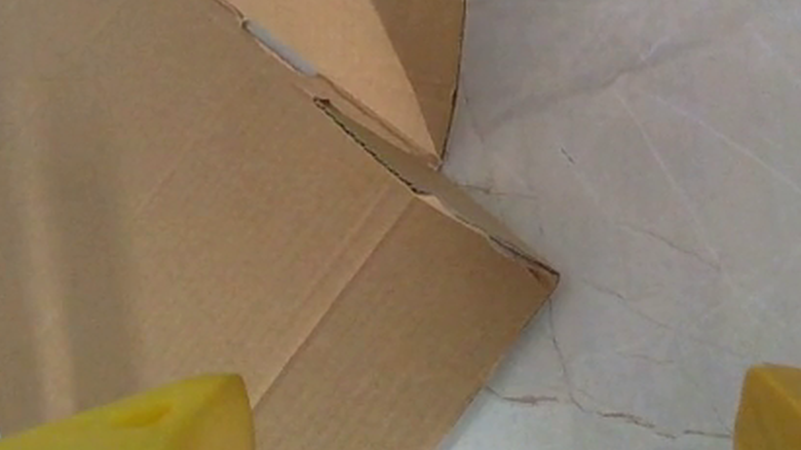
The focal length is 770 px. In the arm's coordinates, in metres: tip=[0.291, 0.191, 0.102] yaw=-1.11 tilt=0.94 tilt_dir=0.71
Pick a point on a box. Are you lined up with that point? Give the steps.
Box: at (149, 162)
Spot straight below the gripper: (619, 444)
Error right in the picture ≈ -0.145 m
Error up in the picture ≈ 0.088 m
Picture right, in the arm's axes = (cos(yaw), sin(yaw)) = (cos(-1.11), sin(-1.11)) = (0.445, -0.896)
Picture up, in the arm's axes = (-sin(yaw), cos(yaw)) = (0.896, 0.445)
Move = error right · picture right + error up · picture up = -0.145 · (0.445, -0.896) + 0.088 · (0.896, 0.445) = (0.014, 0.169) m
Goal = tip + move = (0.291, 0.191) + (0.014, 0.169) = (0.305, 0.360) m
Distance to move = √(0.014² + 0.169²) = 0.170 m
Lined up (within 0.02 m)? 0.170 ≥ 0.02, so no
